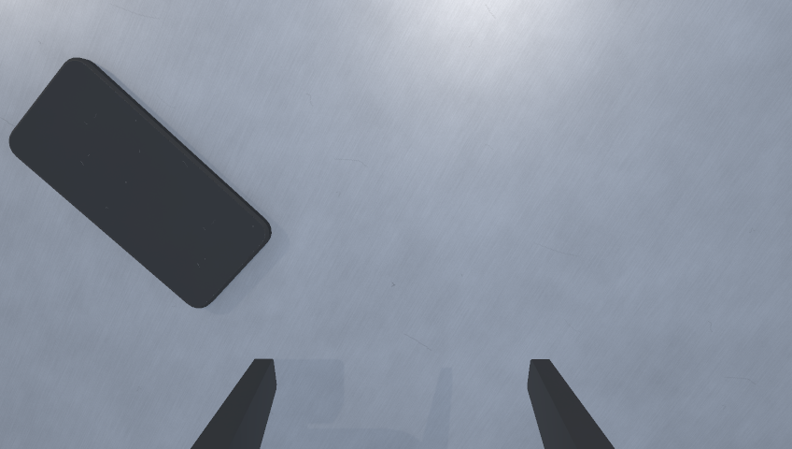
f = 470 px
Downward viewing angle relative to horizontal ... 79°
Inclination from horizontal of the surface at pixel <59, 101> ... 0°
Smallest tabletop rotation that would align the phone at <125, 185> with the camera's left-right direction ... 44°
